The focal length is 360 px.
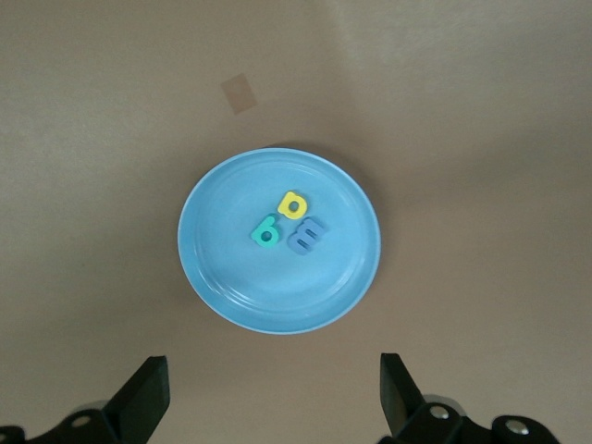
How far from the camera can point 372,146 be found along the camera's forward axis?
0.339 meters

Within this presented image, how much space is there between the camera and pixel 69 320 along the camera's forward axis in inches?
16.20

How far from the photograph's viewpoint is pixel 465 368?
1.393ft

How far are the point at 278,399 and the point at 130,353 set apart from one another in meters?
0.188

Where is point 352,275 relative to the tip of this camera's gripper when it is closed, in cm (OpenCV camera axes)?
(6.6, -1.1, 20.7)

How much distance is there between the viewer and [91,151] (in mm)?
345

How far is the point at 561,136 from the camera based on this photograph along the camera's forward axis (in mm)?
332

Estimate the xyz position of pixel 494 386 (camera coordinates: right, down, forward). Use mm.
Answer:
(238, 195, 433)

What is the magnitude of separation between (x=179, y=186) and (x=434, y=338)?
0.326m

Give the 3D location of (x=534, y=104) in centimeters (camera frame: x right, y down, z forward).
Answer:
(21.4, -11.1, 32.4)

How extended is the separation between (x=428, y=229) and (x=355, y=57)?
0.181 metres

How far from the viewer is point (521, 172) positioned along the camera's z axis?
0.345 meters

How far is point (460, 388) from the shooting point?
0.435 m

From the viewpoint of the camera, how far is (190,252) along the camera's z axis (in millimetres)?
360

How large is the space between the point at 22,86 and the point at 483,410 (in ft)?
2.020

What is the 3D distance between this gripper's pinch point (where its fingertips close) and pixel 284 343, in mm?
264

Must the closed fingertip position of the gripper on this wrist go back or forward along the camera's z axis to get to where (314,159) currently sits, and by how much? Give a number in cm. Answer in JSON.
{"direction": "forward", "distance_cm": 15.7}

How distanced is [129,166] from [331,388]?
34.3 cm

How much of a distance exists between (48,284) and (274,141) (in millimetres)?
299

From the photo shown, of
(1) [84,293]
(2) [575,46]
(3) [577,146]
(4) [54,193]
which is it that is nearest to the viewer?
(2) [575,46]

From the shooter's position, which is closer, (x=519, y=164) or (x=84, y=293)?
(x=519, y=164)

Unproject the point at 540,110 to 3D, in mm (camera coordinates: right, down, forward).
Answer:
(221, -106, 325)

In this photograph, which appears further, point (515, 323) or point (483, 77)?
point (515, 323)

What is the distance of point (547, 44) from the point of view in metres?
0.307

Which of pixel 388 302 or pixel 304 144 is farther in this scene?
pixel 388 302

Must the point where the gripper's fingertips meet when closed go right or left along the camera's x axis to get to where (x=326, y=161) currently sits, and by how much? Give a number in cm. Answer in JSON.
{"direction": "right", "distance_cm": 3.5}

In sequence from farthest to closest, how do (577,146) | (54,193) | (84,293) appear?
1. (84,293)
2. (54,193)
3. (577,146)
